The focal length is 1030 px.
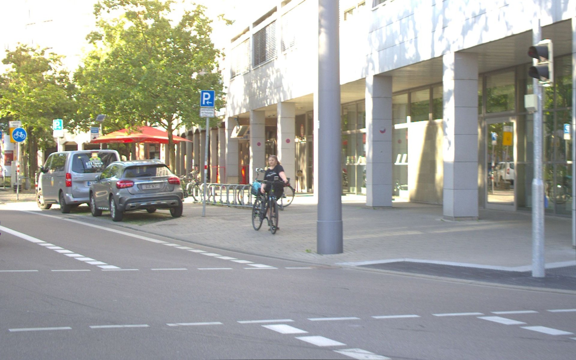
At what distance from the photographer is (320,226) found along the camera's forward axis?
19191mm

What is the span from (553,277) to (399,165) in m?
22.3

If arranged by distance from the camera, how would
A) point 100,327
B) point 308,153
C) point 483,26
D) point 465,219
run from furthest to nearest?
point 308,153
point 483,26
point 465,219
point 100,327

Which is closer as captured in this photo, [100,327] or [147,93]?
[100,327]

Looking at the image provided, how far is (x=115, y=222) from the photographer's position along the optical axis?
20.8 metres

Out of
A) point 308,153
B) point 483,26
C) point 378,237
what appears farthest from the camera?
point 308,153

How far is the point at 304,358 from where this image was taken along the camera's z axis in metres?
6.85

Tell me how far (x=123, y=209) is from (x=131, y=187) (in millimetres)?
761

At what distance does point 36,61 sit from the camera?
205ft

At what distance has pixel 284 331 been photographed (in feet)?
25.9

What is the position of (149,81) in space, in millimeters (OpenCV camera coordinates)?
(-5469, -3764, 41070)

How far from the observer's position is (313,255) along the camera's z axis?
1487cm

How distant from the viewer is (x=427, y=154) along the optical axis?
31857 millimetres

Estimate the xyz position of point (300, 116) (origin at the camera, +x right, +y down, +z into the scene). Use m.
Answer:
(0.55, -2.34, 40.13)

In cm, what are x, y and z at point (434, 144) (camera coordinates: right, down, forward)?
(454, -96, 3141)

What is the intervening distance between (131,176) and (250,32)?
24.3m

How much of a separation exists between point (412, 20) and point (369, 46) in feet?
12.6

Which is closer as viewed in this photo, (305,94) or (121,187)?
(121,187)

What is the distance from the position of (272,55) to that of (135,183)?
18.3 m

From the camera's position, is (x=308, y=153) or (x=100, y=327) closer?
(x=100, y=327)

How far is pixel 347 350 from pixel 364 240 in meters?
9.78

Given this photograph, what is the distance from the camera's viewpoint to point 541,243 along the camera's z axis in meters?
16.1

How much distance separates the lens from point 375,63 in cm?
2867
